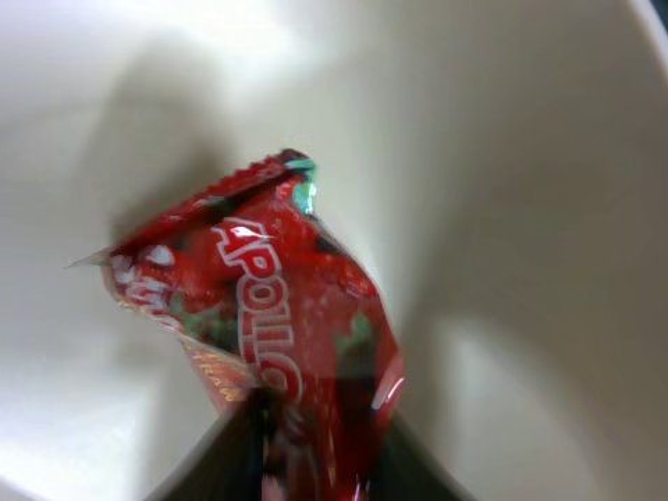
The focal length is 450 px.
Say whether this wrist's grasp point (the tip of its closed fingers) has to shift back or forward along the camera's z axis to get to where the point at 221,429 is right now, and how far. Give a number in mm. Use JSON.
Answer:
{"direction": "back", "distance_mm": 22}

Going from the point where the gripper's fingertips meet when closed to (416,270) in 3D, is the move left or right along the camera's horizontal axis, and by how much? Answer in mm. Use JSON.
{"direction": "right", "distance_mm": 26}

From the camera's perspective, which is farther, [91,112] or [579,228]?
[579,228]

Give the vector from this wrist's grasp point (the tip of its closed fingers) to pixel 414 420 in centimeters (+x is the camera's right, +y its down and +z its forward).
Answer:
(2.6, 1.1, 2.5)

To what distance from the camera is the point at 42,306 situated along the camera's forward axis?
10.0 cm

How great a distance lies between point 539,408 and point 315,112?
93 millimetres

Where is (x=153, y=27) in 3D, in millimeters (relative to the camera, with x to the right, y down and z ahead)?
(-35, -44, 86)

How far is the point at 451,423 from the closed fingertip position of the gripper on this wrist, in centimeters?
4.4

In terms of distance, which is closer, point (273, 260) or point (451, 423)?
point (273, 260)

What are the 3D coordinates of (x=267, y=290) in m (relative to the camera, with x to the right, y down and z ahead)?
(-0.013, 0.008, 0.088)

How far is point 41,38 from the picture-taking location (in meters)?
0.083

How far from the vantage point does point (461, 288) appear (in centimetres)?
11.4

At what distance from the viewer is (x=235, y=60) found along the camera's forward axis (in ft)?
0.305

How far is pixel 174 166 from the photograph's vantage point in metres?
0.098

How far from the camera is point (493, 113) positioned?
0.102 metres

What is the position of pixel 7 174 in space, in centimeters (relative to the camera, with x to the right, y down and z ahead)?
(-7.0, -1.6, 9.3)

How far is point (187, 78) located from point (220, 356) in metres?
0.057

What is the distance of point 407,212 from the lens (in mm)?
110

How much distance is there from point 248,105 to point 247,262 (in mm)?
34

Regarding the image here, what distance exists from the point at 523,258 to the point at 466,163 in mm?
28

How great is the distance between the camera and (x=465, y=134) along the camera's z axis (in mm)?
104

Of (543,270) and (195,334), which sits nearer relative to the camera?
(195,334)

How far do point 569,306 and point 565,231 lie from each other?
0.063 ft

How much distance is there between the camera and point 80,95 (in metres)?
0.090

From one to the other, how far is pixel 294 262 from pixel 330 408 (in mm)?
28
